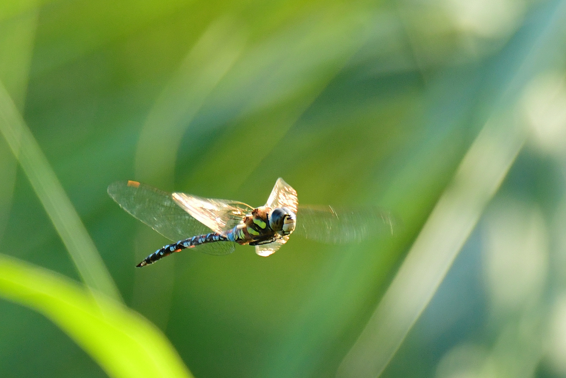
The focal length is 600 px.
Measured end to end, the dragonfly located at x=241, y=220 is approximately 3 inches.
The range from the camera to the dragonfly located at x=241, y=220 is 7 inches.
